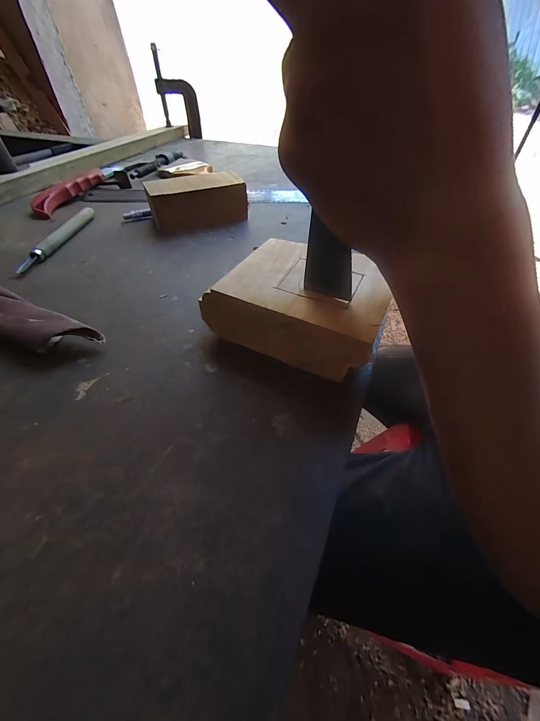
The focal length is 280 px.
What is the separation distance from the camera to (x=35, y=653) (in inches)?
3.50

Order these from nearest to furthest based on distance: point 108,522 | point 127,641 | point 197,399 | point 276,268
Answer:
point 127,641 < point 108,522 < point 197,399 < point 276,268

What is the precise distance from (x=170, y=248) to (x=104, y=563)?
0.845 feet

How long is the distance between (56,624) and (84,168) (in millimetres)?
596

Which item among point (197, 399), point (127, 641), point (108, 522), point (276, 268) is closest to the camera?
point (127, 641)

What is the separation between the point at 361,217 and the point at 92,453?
6.41 inches

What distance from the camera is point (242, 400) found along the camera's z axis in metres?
0.154

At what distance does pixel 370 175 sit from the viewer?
0.355 ft

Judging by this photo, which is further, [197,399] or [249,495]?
[197,399]

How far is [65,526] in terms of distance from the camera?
11.3 cm

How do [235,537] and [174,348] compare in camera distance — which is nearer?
[235,537]

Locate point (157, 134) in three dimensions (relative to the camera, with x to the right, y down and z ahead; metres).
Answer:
(-0.242, -0.488, 0.602)

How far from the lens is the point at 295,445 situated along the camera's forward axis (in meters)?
0.134

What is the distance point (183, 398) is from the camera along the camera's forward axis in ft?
0.507

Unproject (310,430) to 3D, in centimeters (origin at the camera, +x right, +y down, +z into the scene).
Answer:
(2.0, 3.5, 14.0)

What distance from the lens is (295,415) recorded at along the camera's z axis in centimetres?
14.7

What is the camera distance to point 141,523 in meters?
0.113

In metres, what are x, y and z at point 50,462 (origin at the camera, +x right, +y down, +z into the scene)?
(-0.102, 0.047, 0.130)

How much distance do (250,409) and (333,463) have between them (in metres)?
0.050

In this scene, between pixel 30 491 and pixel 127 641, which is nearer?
pixel 127 641

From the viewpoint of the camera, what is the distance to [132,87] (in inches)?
65.58

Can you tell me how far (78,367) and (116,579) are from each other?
120 mm

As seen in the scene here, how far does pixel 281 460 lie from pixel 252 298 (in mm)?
85
